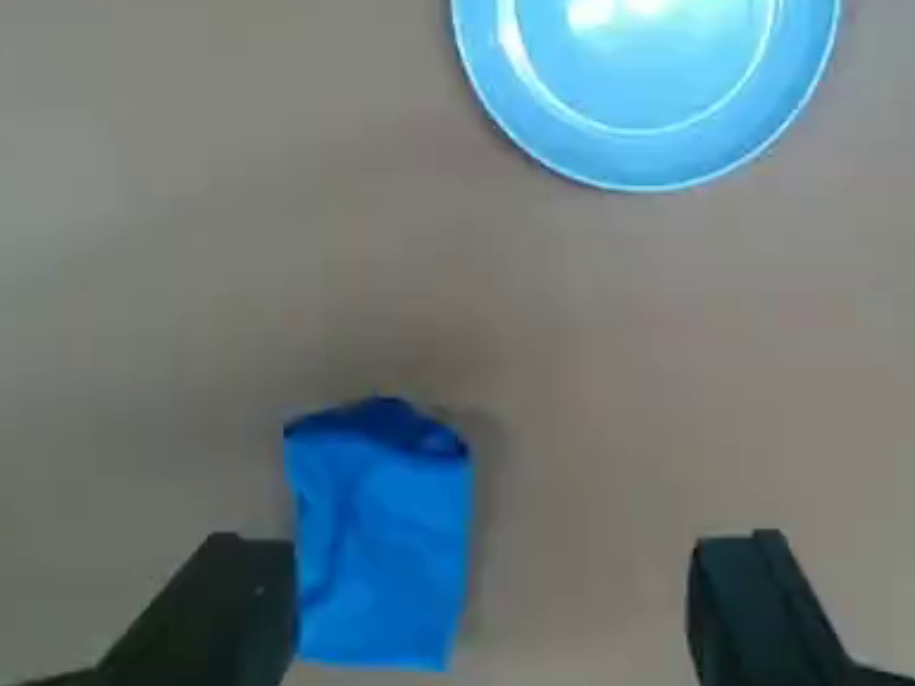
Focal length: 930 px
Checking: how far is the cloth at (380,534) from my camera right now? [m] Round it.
About 0.50 m.
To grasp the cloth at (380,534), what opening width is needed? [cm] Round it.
About 10 cm.
